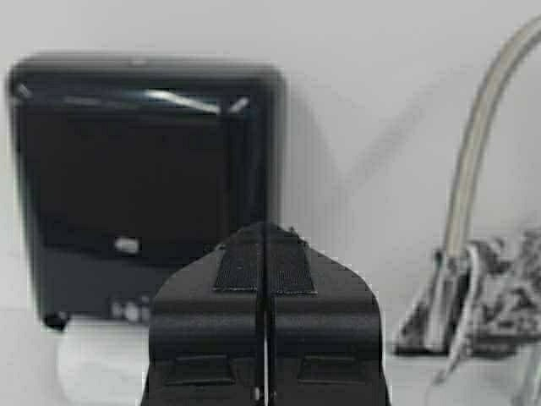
Looking at pixel (x=402, y=103) and pixel (x=472, y=278), the camera sits closer to pixel (x=472, y=278).
Looking at pixel (x=374, y=285) and pixel (x=243, y=218), the camera sits closer to pixel (x=243, y=218).
Looking at pixel (x=494, y=217) and pixel (x=440, y=297), the camera sits closer to pixel (x=440, y=297).
From the lens, pixel (x=281, y=113) is about 61.9 centimetres away.
